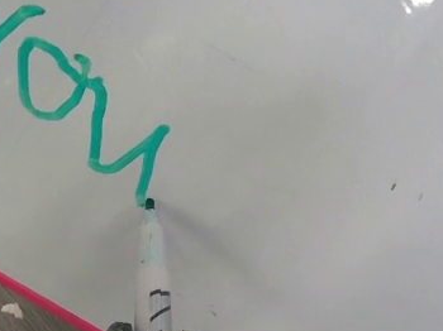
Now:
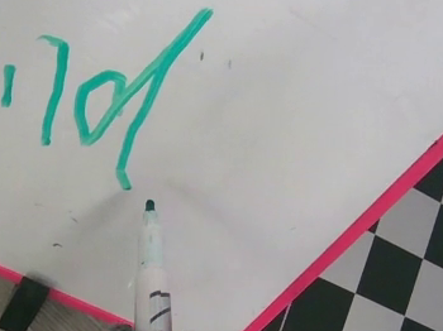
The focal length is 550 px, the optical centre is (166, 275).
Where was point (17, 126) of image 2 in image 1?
[171, 229]
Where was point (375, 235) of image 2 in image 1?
out of view
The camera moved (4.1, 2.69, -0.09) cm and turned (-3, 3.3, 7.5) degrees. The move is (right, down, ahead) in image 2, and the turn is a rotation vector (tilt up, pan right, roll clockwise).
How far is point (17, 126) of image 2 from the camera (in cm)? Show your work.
Same point in image 1: (171, 229)
Lens distortion: small
With the camera's turn undone = (171, 229) rotated by (3, -3.3, -7.5) degrees = (131, 202)
Shift in x = 131 - 17 = 114 px
Pixels from centre = 131 - 166 = -35 px
Depth = (focal length × move right - pixels from centre × move ahead) / shift = (550 × 4.1 - (-35) × (-0.09)) / 114 = (2255 - 3.15) / 114 = 2251.85 / 114 = 19.8 cm
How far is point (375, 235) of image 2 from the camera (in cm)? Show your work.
Same point in image 1: out of view, so can't triangulate
Depth ≈ 30.6 cm
